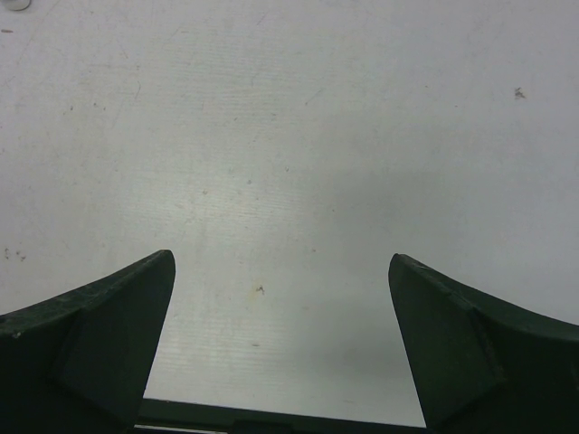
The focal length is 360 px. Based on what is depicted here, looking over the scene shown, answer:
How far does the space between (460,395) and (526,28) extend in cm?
40.1

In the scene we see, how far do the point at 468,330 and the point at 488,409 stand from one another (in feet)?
0.06

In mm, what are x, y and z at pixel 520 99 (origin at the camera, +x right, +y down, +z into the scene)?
(226, -113, 342)

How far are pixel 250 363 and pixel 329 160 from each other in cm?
20.0

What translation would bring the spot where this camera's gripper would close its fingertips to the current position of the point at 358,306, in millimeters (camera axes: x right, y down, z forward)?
(67, 64, 172)

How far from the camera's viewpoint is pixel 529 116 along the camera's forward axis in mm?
340

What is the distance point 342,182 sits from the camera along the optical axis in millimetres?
336

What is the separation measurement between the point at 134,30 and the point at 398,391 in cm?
43.2

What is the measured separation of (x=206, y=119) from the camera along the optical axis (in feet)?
1.14

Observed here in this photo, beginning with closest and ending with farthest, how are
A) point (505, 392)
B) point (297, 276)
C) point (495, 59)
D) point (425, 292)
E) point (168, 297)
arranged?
point (505, 392) < point (425, 292) < point (168, 297) < point (297, 276) < point (495, 59)

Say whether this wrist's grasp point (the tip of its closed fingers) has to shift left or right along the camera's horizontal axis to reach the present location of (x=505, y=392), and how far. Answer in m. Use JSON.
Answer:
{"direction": "right", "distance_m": 0.047}

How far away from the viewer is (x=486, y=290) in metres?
0.32

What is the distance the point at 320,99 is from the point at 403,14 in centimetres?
12.4

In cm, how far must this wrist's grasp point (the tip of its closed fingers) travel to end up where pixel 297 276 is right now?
18.1

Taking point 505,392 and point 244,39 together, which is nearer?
point 505,392

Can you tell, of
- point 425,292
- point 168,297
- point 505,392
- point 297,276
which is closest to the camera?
point 505,392

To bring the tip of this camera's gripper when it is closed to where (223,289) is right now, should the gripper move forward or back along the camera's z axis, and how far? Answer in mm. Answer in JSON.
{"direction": "forward", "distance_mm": 177}

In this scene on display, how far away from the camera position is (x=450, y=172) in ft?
1.10

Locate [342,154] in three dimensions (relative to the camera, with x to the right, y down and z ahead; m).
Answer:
(0.052, -0.059, 0.340)

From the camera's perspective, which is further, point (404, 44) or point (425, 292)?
point (404, 44)

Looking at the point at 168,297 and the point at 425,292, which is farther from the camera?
the point at 168,297

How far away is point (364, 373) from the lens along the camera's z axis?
31.4 centimetres

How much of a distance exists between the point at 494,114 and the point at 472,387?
0.33 meters

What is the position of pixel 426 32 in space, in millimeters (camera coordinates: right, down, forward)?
(139, -184, 353)

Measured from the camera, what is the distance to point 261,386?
12.40 inches

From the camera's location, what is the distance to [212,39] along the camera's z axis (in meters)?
0.36

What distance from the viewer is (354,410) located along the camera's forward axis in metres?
0.31
